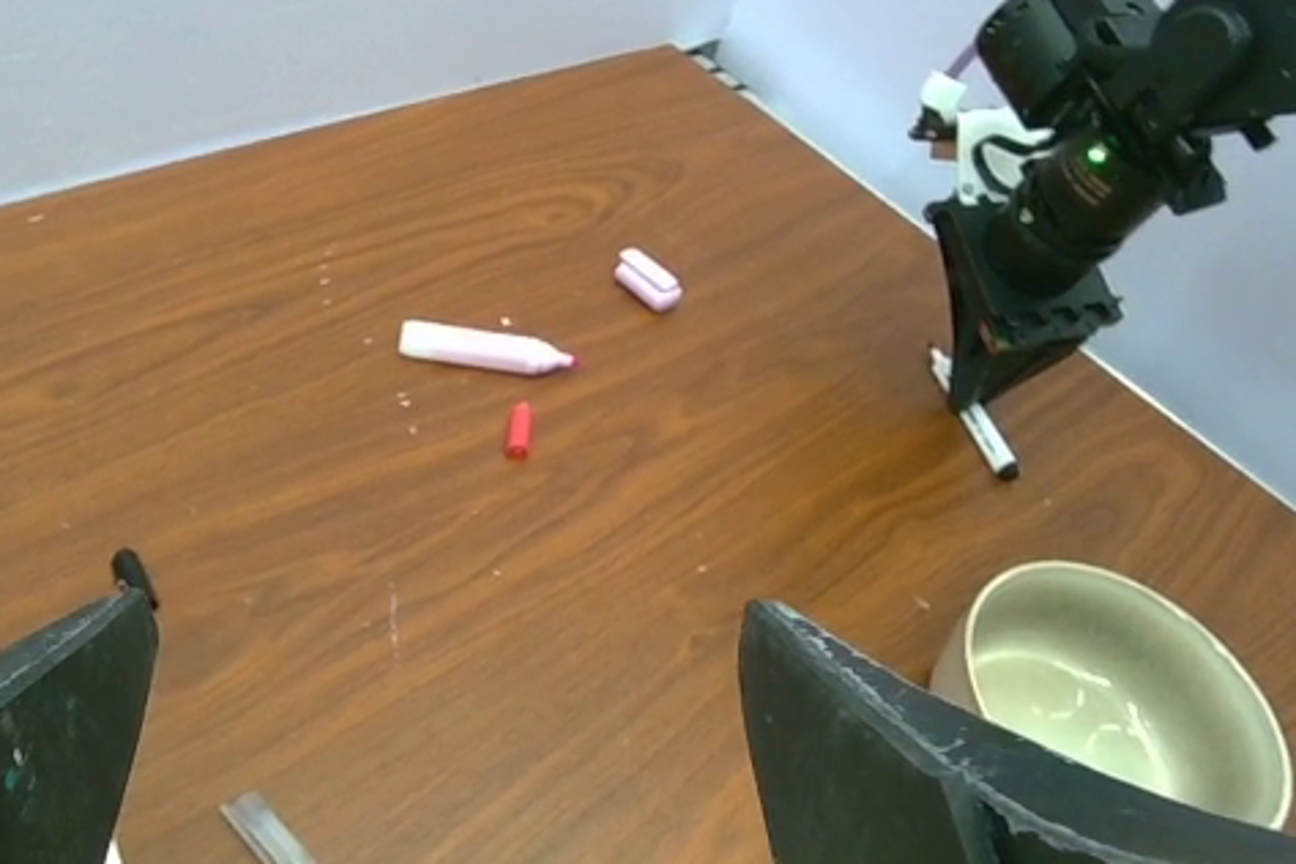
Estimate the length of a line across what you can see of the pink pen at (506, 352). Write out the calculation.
Physical size ≈ 10.1 cm
Edge pixels: (400, 337), (576, 363)
Size in pixels = √((576 - 400)² + (363 - 337)²) = 178 px
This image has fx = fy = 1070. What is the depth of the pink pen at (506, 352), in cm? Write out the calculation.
Depth = focal length × physical size / size in pixels = 1070 × 10.1 / 178 = 60.7 cm
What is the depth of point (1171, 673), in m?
0.50
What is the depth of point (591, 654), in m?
0.50
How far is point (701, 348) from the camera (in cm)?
65.6
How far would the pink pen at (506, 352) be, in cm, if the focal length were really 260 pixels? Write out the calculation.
Depth = focal length × physical size / size in pixels = 260 × 10.1 / 178 = 14.8 cm
